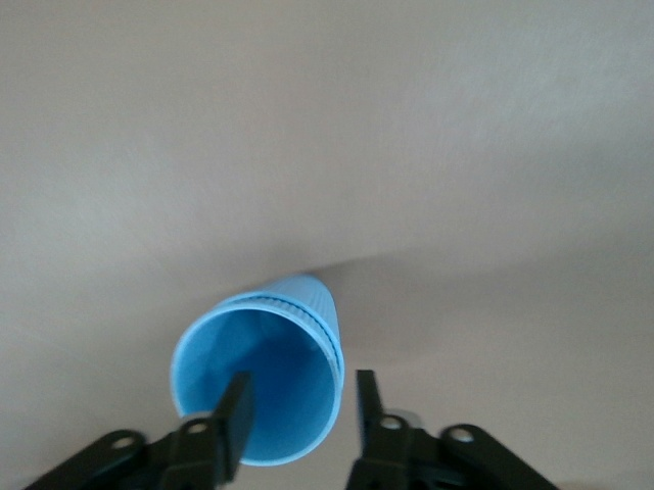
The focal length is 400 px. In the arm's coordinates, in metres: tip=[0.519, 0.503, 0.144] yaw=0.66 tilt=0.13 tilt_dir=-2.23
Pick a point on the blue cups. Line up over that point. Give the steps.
Blue cups: at (268, 379)
Where the gripper would land: (332, 309)
Error right in the picture ≈ -0.036 m
Error up in the picture ≈ -0.034 m
Picture right, in the arm's axes = (cos(yaw), sin(yaw)) = (cos(0.66), sin(0.66)) = (0.790, 0.613)
Picture up, in the arm's axes = (-sin(yaw), cos(yaw)) = (-0.613, 0.790)
Move = error right * picture right + error up * picture up = -0.036 * (0.790, 0.613) + (-0.034) * (-0.613, 0.790) = (-0.008, -0.049) m
New position = tip + move = (0.519, 0.503) + (-0.008, -0.049) = (0.511, 0.454) m
Distance to move = sqrt((-0.008)^2 + (-0.049)^2) = 0.050 m
Lined up already (within 0.02 m)? 0.050 >= 0.02, so no
